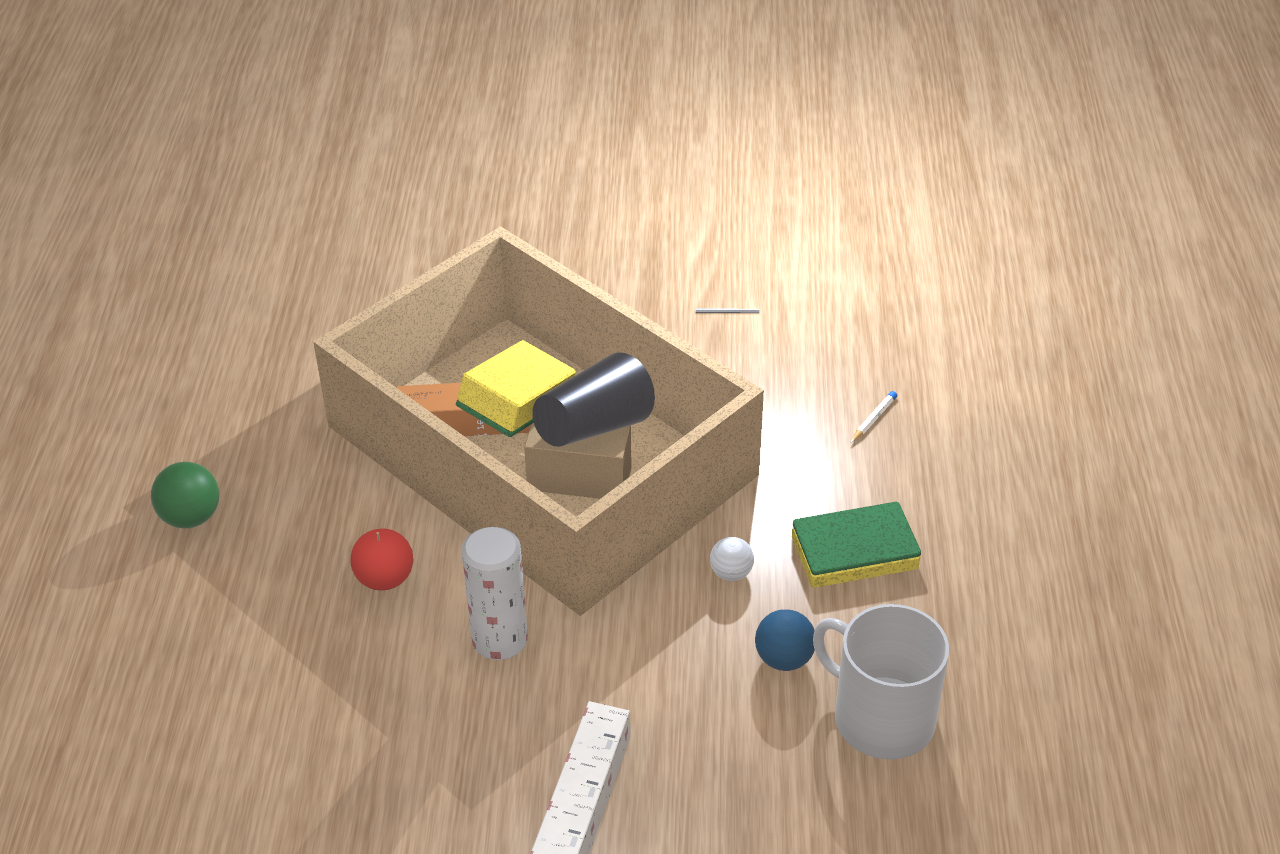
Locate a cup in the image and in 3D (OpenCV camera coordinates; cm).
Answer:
(595, 401), at (-4.3, -2.5, 176.8)

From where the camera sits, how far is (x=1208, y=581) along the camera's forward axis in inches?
69.35

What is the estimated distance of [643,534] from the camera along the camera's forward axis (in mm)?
1749

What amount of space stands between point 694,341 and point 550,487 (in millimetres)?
280

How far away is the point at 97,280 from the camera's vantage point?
2.103 m

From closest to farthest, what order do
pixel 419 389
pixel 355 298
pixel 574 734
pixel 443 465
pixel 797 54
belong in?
pixel 574 734 < pixel 443 465 < pixel 419 389 < pixel 355 298 < pixel 797 54

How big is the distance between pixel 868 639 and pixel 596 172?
2.745 feet

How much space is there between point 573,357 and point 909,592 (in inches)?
18.46

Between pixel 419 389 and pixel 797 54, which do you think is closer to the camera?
pixel 419 389

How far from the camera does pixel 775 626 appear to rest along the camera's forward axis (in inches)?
65.20

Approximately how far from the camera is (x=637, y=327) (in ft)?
6.113

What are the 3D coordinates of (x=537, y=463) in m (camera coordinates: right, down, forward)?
(-0.103, 0.037, 1.821)

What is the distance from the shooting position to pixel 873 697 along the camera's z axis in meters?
1.561

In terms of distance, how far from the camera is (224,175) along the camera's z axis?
7.371ft

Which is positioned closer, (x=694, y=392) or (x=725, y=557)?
(x=725, y=557)

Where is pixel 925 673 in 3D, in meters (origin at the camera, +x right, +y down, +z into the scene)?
(0.258, 0.223, 1.641)

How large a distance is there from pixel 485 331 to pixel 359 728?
1.790 feet

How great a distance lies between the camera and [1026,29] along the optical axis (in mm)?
2470
